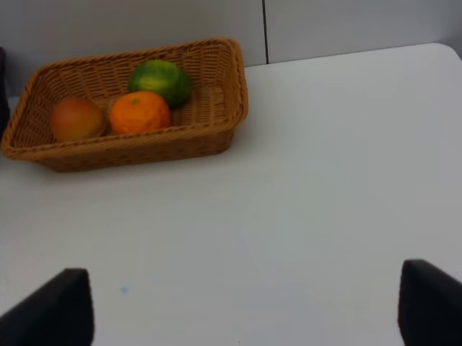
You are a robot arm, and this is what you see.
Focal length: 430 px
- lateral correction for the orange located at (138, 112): left
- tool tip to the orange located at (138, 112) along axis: 41 centimetres
